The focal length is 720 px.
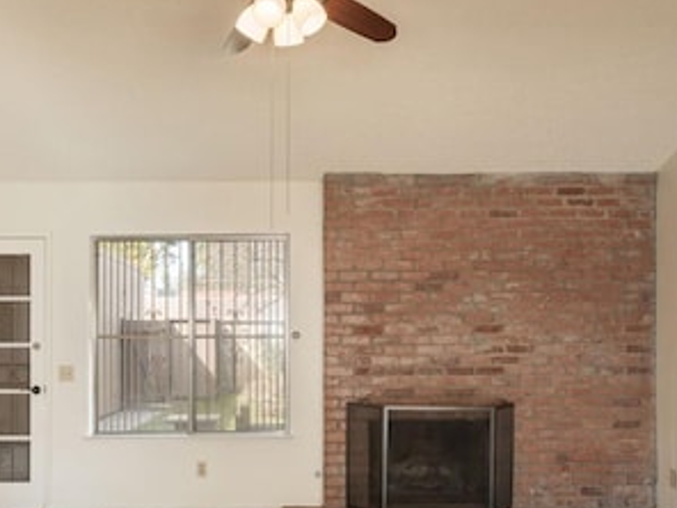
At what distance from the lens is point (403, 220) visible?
5266 millimetres

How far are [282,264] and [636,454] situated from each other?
2.83 metres

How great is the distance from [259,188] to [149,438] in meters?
1.98

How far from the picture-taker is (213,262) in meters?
5.29

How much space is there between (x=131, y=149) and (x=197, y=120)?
22.9 inches

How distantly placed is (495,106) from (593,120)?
2.21 feet

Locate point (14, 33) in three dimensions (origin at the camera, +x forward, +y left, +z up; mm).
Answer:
(3791, 1699, 1143)

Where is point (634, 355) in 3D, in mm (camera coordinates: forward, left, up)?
(5264, -2064, -738)

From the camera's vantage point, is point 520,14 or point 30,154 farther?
point 30,154

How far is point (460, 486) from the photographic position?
16.0 ft

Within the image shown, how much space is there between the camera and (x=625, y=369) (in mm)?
5243

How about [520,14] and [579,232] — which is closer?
[520,14]

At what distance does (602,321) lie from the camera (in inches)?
207

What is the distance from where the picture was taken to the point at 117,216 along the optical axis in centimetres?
521

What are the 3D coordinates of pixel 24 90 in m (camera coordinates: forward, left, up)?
(4.24, 1.86, 0.95)

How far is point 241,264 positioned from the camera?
5.30 metres

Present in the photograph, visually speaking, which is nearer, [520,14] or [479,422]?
[520,14]

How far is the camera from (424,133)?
4.88 m

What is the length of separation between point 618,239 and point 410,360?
1.69 metres

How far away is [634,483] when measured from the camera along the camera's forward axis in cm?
515

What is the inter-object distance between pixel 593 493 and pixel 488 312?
1456 mm
